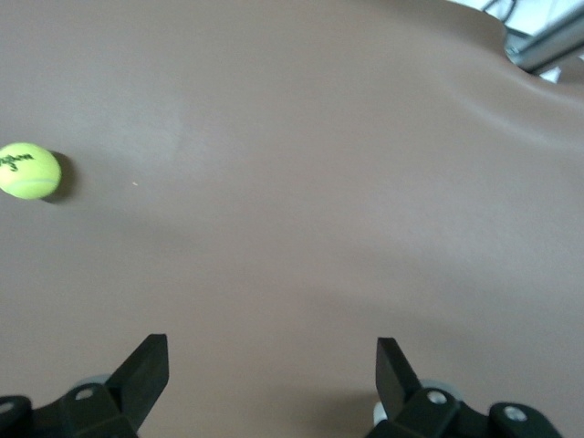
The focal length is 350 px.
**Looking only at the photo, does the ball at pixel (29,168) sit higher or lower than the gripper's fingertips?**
higher

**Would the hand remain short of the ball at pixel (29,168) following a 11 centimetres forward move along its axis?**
yes

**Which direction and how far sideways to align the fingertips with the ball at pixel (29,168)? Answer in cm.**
30.4 to the left

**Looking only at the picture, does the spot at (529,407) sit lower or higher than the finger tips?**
lower

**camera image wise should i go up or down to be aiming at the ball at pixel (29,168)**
up

